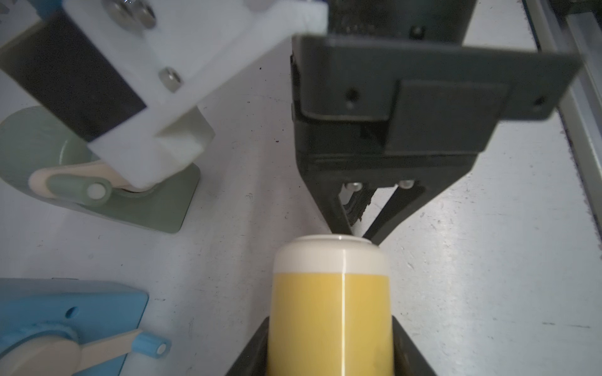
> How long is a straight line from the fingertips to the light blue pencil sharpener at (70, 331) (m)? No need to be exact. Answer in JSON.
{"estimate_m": 0.13}
